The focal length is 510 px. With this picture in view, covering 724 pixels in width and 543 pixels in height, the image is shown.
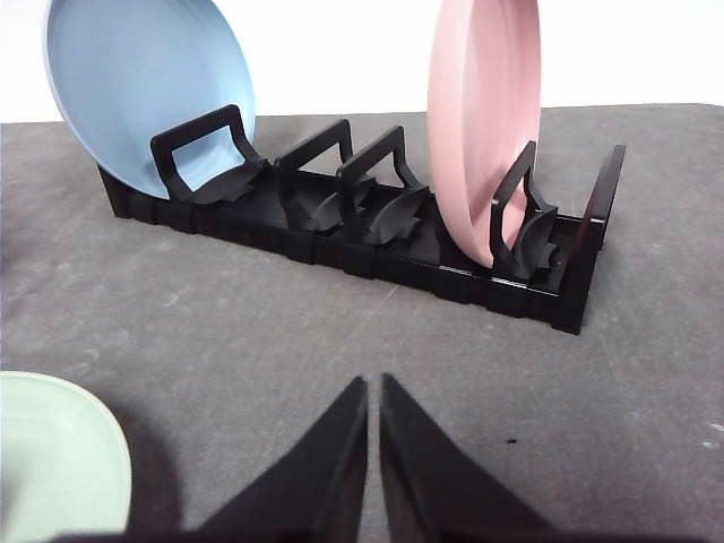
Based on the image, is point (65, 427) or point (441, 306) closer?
point (65, 427)

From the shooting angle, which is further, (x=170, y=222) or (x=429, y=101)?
(x=170, y=222)

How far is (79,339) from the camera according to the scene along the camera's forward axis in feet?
1.07

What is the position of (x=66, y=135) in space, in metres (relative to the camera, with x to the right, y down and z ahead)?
(-0.395, -0.174, 0.664)

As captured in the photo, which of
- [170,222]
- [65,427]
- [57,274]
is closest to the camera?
[65,427]

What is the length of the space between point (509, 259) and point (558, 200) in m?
0.17

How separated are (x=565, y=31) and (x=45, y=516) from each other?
0.69 m

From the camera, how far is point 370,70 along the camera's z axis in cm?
67.2

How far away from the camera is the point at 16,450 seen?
250 mm

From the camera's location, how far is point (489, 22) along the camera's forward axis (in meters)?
0.34

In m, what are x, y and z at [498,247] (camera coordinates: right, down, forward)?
(0.080, -0.015, 0.323)

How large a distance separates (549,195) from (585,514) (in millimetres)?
316

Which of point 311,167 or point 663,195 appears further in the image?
point 311,167

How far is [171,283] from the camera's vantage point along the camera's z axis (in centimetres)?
37.5

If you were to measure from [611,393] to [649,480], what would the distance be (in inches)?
2.05

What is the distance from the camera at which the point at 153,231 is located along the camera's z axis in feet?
1.45

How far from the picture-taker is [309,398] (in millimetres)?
278

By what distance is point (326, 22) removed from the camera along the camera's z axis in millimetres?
642

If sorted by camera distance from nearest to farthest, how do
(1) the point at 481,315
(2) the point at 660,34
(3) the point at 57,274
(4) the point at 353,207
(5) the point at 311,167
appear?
1. (1) the point at 481,315
2. (4) the point at 353,207
3. (3) the point at 57,274
4. (5) the point at 311,167
5. (2) the point at 660,34

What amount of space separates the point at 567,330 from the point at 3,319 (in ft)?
1.21

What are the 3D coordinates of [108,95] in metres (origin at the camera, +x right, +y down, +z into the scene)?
(-0.211, -0.140, 0.411)

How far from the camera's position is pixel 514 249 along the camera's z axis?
0.35 metres

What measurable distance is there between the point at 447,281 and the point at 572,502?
0.15 meters
